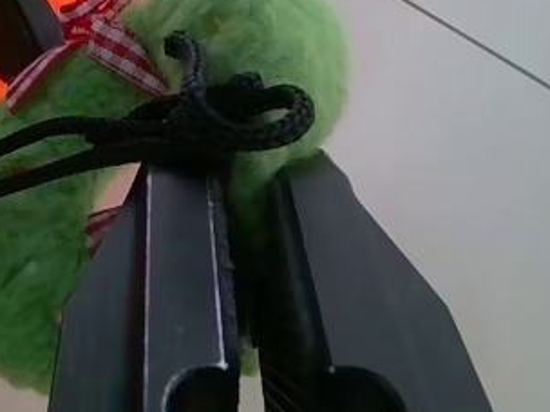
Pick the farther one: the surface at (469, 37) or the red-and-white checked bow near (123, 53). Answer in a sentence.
Measured from the camera, the farther of the surface at (469, 37) and the red-and-white checked bow near (123, 53) is the surface at (469, 37).
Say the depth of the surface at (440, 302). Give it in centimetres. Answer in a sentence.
From the viewpoint of this photo, the surface at (440, 302) is 7.2 centimetres away.
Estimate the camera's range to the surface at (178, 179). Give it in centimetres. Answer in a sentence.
In this image, the depth of the surface at (178, 179) is roughly 7.8 centimetres.
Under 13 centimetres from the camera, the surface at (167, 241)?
yep
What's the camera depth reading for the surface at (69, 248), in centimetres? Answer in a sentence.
The depth of the surface at (69, 248) is 9.5 centimetres.
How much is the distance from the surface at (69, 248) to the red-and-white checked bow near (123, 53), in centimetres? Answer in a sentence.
As the crow flies, the surface at (69, 248) to the red-and-white checked bow near (123, 53) is 3.0 centimetres.
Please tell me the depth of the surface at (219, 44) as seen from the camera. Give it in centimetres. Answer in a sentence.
The estimated depth of the surface at (219, 44) from the camera is 8.6 centimetres.
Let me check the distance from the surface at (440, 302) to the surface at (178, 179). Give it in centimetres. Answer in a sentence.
The Euclidean distance from the surface at (440, 302) to the surface at (178, 179) measures 2.9 centimetres.
